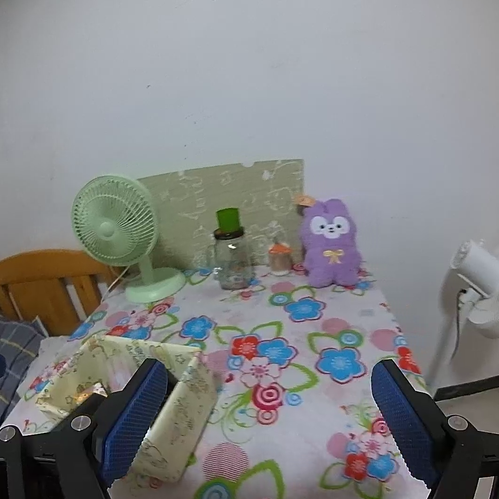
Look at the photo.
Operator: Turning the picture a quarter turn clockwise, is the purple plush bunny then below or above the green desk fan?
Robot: below
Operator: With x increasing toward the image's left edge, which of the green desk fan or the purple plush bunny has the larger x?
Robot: the green desk fan
